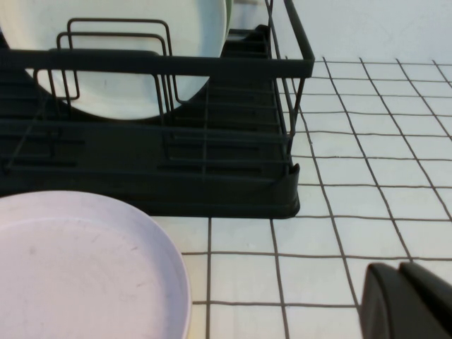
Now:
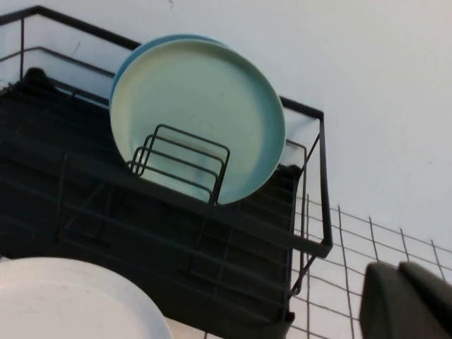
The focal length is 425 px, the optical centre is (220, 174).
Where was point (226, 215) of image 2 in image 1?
[173, 61]
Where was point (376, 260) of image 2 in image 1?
[377, 96]
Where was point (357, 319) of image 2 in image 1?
[372, 157]
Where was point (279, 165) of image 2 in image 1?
[243, 30]
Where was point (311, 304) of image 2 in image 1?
[317, 158]
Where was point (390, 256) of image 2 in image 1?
[392, 88]
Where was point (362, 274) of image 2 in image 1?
[366, 113]
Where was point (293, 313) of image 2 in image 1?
[297, 165]
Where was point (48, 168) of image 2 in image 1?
out of view
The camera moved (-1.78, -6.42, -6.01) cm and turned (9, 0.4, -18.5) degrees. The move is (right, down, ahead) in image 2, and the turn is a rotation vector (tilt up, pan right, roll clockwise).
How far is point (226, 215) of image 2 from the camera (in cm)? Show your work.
In image 1: (173, 61)
Lens distortion: small
With the camera's turn undone = (173, 61) rotated by (-9, -0.4, 18.5) degrees = (198, 120)
Disparity in y = 120 − 215 = -95 px
Pixels from centre = 120 − 174 = -54 px
Depth = (focal length × move down − pixels from centre × move ahead) ÷ disparity = (425 × (-6.42) − (-54) × (-6.01)) ÷ (-95) = (-2728.5 − 324.54) ÷ (-95) = -3053.04 ÷ (-95) = 32.1 cm
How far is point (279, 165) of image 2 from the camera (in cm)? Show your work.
In image 1: (243, 30)
Lens distortion: small
With the camera's turn undone = (243, 30) rotated by (-9, -0.4, 18.5) degrees = (272, 114)
Disparity in y = 114 − 165 = -51 px
Pixels from centre = 114 − 174 = -60 px
Depth = (focal length × move down − pixels from centre × move ahead) ÷ disparity = (425 × (-6.42) − (-60) × (-6.01)) ÷ (-51) = (-2728.5 − 360.6) ÷ (-51) = -3089.1 ÷ (-51) = 60.6 cm
